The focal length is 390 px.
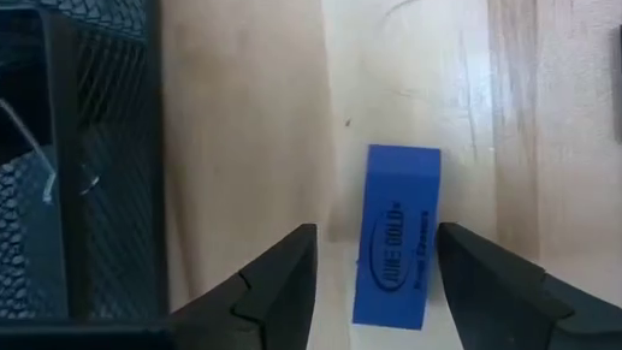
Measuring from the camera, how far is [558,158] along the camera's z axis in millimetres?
98

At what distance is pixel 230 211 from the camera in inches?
4.68

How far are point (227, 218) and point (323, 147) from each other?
0.036m

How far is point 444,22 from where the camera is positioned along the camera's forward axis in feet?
0.328

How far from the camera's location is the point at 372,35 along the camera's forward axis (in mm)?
104

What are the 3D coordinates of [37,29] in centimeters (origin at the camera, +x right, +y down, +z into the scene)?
(-5.6, -3.0, 8.4)

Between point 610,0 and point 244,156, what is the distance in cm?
10.5

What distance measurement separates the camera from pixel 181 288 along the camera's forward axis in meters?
0.125

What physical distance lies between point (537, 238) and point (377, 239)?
0.044m

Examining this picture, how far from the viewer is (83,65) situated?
0.093 meters

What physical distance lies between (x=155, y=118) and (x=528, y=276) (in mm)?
105

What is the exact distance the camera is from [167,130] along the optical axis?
120mm

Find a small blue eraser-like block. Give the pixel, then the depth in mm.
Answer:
[400,236], 100 mm

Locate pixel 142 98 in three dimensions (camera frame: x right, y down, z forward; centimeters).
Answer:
(-4.7, -2.2, 11.3)

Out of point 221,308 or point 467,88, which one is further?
point 467,88

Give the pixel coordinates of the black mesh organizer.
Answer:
[76,134]

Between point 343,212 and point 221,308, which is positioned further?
point 343,212

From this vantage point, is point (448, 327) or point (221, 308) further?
point (448, 327)

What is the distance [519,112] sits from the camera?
0.323ft
